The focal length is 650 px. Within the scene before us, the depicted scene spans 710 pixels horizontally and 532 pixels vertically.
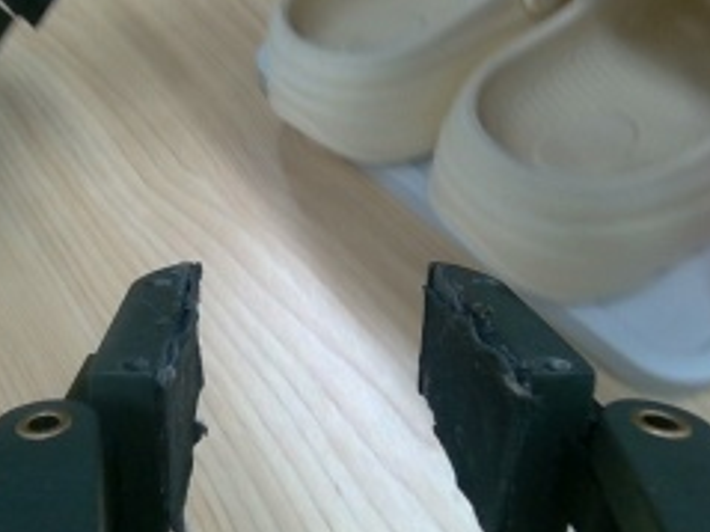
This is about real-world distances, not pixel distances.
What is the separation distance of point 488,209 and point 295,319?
8.2 centimetres

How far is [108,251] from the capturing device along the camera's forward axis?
10.38 inches

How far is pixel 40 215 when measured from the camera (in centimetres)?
27.6

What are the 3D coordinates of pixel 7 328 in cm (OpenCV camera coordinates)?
(-14.0, 2.5, 24.2)

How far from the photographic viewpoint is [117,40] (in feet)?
1.14

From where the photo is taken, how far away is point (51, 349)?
237 millimetres

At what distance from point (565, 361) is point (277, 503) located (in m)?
0.15

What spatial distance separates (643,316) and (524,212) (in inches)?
2.45

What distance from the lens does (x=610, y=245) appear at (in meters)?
0.21

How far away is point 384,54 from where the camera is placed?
232 millimetres

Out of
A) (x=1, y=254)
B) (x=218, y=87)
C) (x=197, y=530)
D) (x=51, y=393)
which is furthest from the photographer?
(x=218, y=87)

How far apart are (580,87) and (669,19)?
0.183 ft

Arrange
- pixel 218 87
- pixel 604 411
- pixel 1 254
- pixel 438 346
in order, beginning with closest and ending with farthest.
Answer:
pixel 604 411, pixel 438 346, pixel 1 254, pixel 218 87

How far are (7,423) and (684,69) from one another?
0.27 metres

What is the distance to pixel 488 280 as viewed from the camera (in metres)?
0.10

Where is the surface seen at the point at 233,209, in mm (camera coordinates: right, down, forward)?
(-53, -24, 275)

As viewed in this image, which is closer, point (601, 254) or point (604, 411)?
point (604, 411)

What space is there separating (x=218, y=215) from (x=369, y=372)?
97 millimetres

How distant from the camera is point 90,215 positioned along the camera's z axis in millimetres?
275

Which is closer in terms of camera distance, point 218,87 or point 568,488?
point 568,488

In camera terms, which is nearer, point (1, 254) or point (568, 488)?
point (568, 488)

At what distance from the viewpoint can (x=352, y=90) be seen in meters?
0.24

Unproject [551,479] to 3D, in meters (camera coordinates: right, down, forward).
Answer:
(0.023, 0.025, 0.079)
